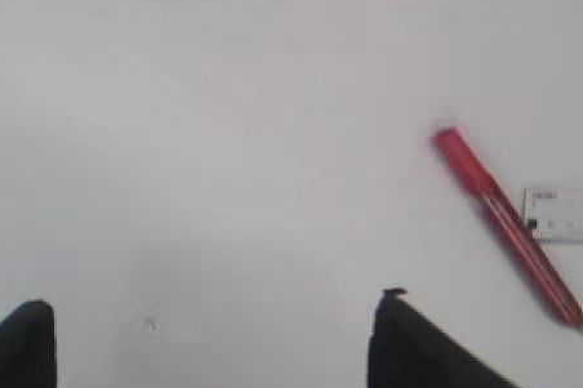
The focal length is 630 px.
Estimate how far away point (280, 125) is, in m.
0.306
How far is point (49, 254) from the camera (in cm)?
29.0
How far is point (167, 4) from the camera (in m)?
0.294
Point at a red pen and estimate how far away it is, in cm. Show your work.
Position in the image: (498, 210)
Endpoints: (442, 130), (582, 330)
Size in pixels = √((582 − 442)² + (330 − 130)²) = 244 px
Actual size ≈ 12.8 cm
Distance from the camera = focal length × actual size ÷ size in pixels = 630 × 12.8 ÷ 244 = 33.0 cm
